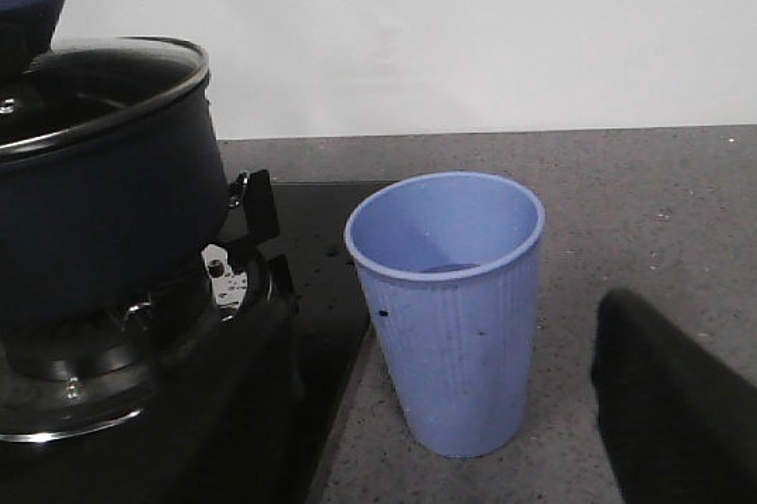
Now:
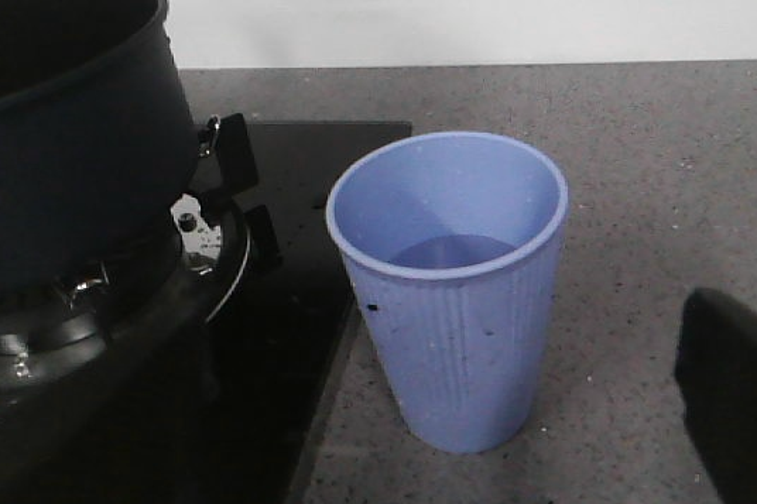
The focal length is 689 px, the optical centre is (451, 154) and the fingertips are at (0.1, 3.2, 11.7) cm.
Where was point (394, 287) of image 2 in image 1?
[401, 290]
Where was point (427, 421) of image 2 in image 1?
[430, 425]
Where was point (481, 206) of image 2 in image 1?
[475, 235]
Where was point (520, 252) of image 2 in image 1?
[505, 259]
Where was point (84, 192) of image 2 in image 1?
[140, 226]
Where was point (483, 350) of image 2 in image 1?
[477, 350]
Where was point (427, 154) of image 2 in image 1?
[429, 190]
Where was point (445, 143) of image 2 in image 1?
[444, 181]
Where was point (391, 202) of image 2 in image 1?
[398, 231]
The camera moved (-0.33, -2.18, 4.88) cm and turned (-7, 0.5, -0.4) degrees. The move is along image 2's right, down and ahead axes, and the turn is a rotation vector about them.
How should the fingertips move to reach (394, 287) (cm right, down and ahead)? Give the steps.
In image 1: (401, 290)
Lens distortion: small
Corrected for the turn = (401, 290) rotated by (7, -0.5, 0.4) degrees = (395, 204)
Disparity in y = 204 − 287 = -83 px
Pixels from centre = 204 − 154 = 50 px
Depth = (focal length × move down − pixels from centre × move ahead) ÷ disparity = (689 × (-2.18) − 50 × 4.88) ÷ (-83) = (-1502.02 − 244) ÷ (-83) = -1746.02 ÷ (-83) = 21.0 cm
Right of the camera = (x − centre x) × depth ÷ focal length = (394 − 451) × 21.0 ÷ 689 = -1.7 cm
Down from the camera = (y − centre y) × depth ÷ focal length = (287 − 154) × 21.0 ÷ 689 = 4.1 cm
Offset = (right, down, depth) − fingertips = (-1.7, 4.1, 21.0) − (0.1, 3.2, 11.7) = (-1.8, 0.9, 9.3) cm
Would the fingertips close on that exact spot? no
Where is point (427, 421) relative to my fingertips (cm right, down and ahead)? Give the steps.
In image 1: (430, 425)
Lens distortion: small
Corrected for the turn = (430, 425) rotated by (7, -0.5, 0.4) degrees = (423, 332)
Disparity in y = 332 − 421 = -89 px
Pixels from centre = 332 − 154 = 178 px
Depth = (focal length × move down − pixels from centre × move ahead) ÷ disparity = (689 × (-2.18) − 178 × 4.88) ÷ (-89) = (-1502.02 − 868.64) ÷ (-89) = -2370.66 ÷ (-89) = 26.6 cm
Right of the camera = (x − centre x) × depth ÷ focal length = (427 − 451) × 26.6 ÷ 689 = -0.9 cm
Down from the camera = (y − centre y) × depth ÷ focal length = (421 − 154) × 26.6 ÷ 689 = 10.3 cm
Offset = (right, down, depth) − fingertips = (-0.9, 10.3, 26.6) − (0.1, 3.2, 11.7) = (-1.0, 7.1, 14.9) cm
Would the fingertips close on that exact spot? no
